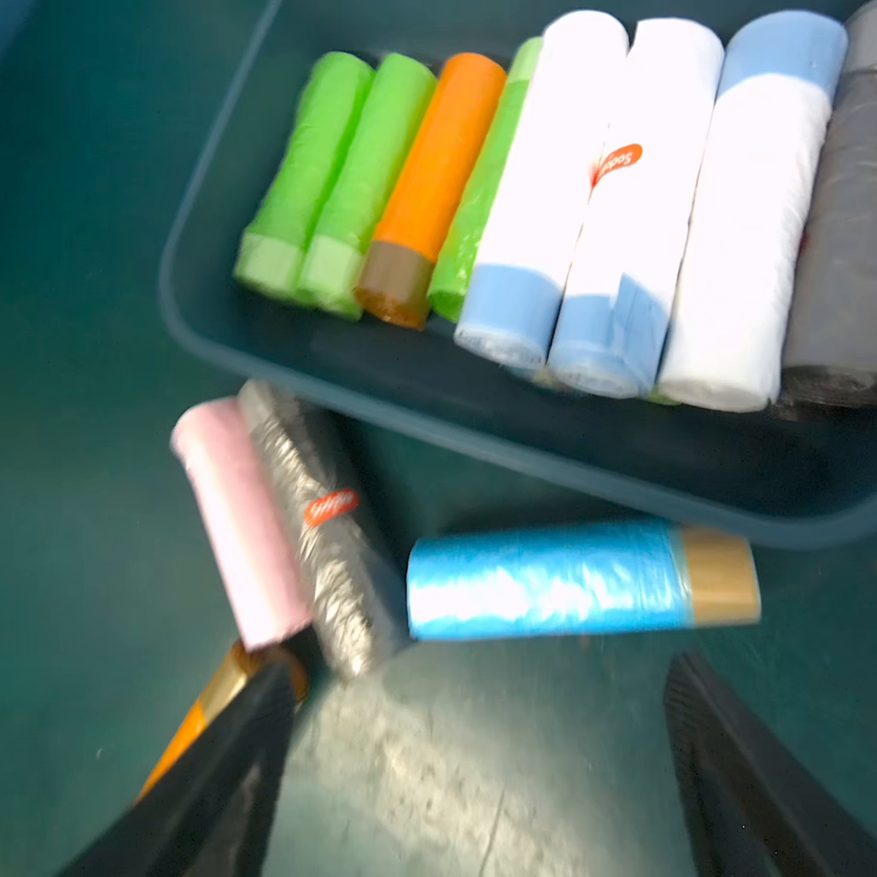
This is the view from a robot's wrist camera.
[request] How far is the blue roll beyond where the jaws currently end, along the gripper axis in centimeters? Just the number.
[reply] 10.2
